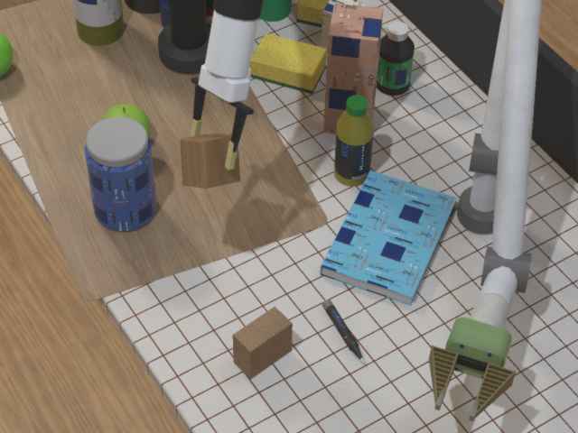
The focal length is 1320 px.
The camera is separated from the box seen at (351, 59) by 6 ft.
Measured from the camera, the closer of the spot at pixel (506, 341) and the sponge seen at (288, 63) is the spot at pixel (506, 341).
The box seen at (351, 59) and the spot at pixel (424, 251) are 1 ft apart.
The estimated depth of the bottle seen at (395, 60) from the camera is 7 ft.
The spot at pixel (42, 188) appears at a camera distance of 6 ft.
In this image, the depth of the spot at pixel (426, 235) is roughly 6 ft.
